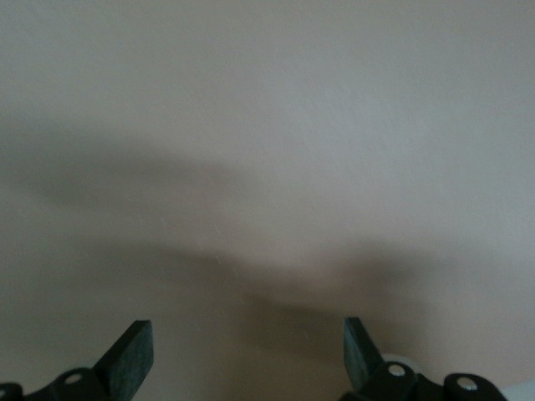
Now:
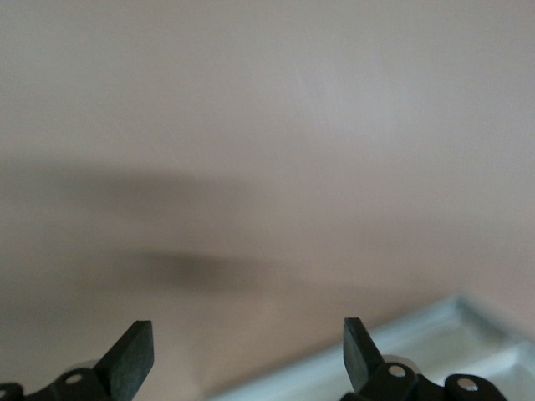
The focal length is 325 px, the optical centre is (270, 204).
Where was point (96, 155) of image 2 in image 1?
[117, 241]
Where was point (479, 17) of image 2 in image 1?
out of view
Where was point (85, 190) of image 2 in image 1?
[99, 278]
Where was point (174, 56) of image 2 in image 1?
[223, 142]
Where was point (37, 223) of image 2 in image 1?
[37, 310]
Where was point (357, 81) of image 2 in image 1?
[418, 187]
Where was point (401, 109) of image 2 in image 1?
[460, 221]
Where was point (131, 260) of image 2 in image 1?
hidden
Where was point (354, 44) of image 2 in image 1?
[421, 149]
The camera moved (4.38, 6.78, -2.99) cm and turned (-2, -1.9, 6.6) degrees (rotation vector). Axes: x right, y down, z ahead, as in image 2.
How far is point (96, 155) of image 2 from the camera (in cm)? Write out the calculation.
Match in image 1: (117, 241)
Lens distortion: small
With the camera's turn undone = (117, 241) rotated by (2, 1.9, -6.6) degrees = (135, 245)
Parallax in y = 245 - 155 = 90 px
Pixels from centre = 245 - 204 = 41 px
Depth = (focal length × move down - pixels from centre × move ahead) / parallax = (325 × 6.78 - 41 × (-2.99)) / 90 = (2203.5 - (-122.59)) / 90 = 2326.09 / 90 = 25.8 cm
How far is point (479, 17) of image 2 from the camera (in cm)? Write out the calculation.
Match in image 1: out of view, so can't triangulate
Depth ≈ 26.6 cm
